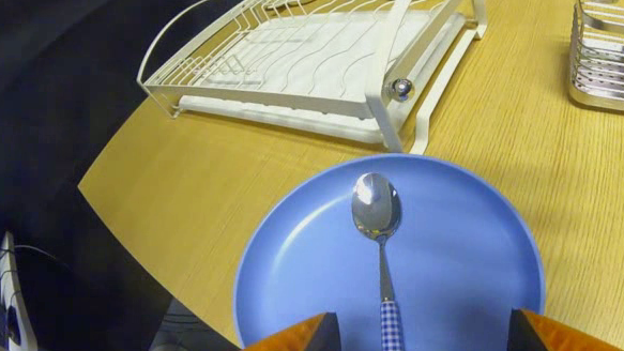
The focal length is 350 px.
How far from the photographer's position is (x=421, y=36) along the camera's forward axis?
0.773 ft

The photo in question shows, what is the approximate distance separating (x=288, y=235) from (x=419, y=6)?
0.397 m

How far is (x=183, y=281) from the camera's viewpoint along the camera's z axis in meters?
0.290

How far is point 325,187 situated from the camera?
24.9 cm

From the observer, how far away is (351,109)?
0.221 meters

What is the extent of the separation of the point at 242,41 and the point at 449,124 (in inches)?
16.69

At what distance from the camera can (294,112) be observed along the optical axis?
32.0cm

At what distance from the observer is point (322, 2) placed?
56.9cm

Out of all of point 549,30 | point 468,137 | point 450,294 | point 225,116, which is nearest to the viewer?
point 450,294

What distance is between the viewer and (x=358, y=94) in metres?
0.329

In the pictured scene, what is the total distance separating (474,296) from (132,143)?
555mm

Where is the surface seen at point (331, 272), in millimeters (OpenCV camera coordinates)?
(10, 72, 223)

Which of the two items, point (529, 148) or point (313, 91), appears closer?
point (529, 148)

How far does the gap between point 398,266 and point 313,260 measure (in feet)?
0.197

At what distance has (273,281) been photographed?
0.777 feet

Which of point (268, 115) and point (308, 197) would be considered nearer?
point (308, 197)

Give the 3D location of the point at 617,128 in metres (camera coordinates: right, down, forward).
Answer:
(0.225, -0.044, 0.189)
